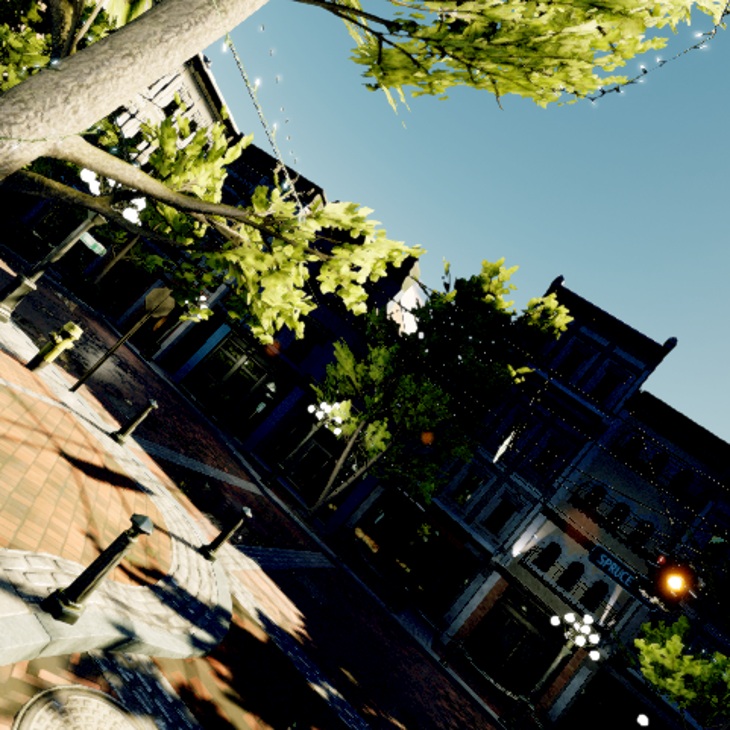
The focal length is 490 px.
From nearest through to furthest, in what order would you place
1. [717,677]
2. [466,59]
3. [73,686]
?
[73,686]
[466,59]
[717,677]

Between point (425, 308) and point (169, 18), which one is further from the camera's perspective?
point (425, 308)

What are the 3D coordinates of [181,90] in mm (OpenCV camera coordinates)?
(-10249, -15135, 28171)

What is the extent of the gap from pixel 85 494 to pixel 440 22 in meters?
5.83

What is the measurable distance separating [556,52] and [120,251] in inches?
851

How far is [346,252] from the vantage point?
3.96m

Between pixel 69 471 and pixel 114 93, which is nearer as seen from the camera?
pixel 114 93

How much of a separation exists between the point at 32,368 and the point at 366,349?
1503 cm

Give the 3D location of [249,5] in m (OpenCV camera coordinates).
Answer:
(-0.64, -1.99, 2.86)

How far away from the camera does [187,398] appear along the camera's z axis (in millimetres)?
20445

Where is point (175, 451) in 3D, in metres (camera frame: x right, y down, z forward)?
(-4.40, 2.05, 11.09)

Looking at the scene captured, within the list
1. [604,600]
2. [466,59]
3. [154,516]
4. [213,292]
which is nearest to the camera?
[466,59]

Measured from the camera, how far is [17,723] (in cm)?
256

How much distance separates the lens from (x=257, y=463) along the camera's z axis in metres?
19.6

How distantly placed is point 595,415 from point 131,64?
1947 cm

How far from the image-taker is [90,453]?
6647 millimetres

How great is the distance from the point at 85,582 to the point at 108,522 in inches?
87.6

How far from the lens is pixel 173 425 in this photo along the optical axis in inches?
537

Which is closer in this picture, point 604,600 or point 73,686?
point 73,686

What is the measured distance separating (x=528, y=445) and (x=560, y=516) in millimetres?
2930

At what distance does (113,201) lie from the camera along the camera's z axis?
343 centimetres

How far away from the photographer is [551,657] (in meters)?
16.1

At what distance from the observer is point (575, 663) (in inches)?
623
